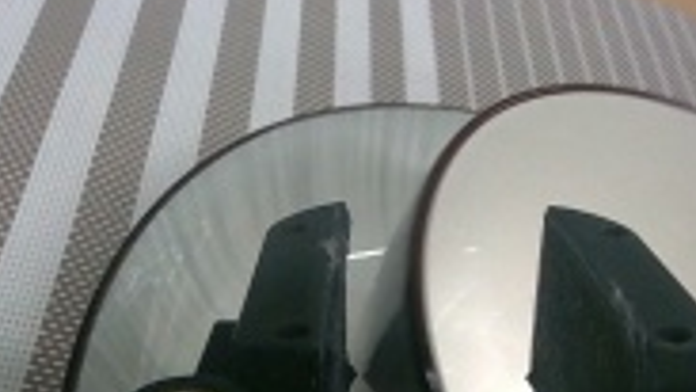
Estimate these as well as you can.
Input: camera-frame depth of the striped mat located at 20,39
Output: 20.4cm
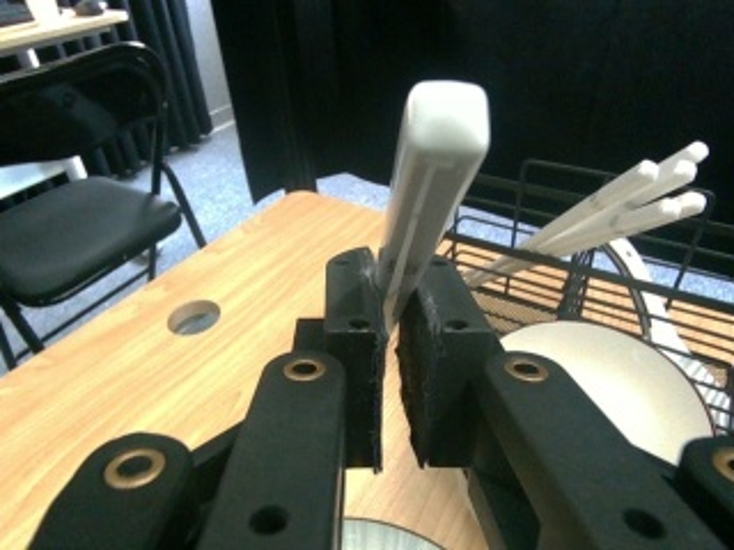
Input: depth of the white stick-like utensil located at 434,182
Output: 6.1cm
